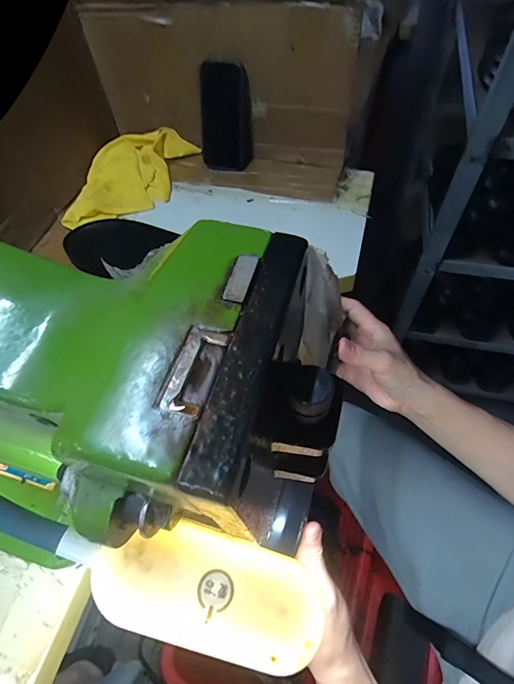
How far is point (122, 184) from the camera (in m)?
0.691
